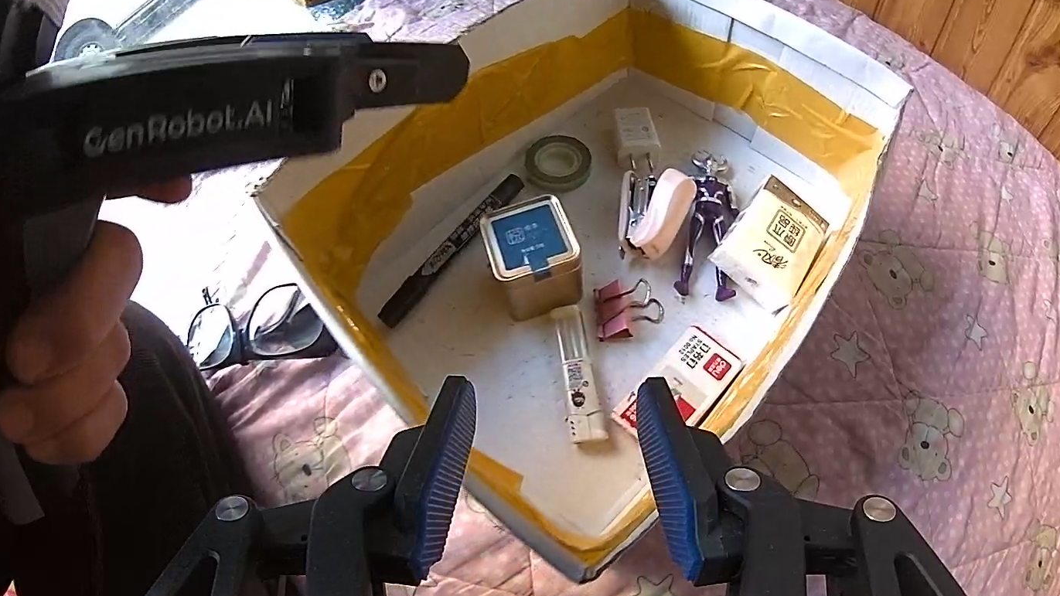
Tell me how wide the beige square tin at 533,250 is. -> Roughly 4.9 cm.
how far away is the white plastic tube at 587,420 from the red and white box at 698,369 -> Roughly 7.2 cm.
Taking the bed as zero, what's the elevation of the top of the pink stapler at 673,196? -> Roughly 3.6 cm.
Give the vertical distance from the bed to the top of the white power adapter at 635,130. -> Roughly 2.1 cm.
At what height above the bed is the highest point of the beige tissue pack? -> Roughly 3.3 cm.
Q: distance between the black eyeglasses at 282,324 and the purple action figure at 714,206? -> Roughly 30.6 cm.
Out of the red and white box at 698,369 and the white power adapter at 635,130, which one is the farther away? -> The white power adapter.
